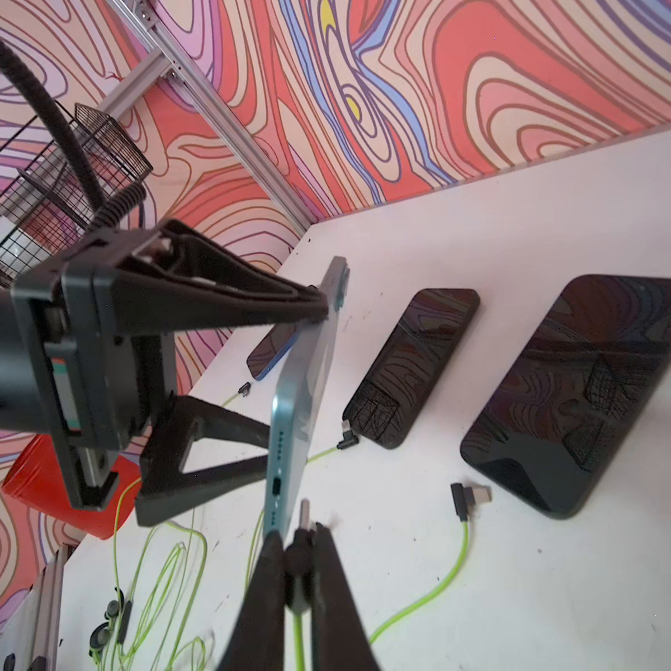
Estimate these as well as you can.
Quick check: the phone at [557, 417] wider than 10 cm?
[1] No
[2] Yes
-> [1]
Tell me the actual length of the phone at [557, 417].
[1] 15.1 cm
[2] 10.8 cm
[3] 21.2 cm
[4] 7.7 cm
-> [1]
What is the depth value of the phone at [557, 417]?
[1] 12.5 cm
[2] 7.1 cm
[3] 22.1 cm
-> [3]
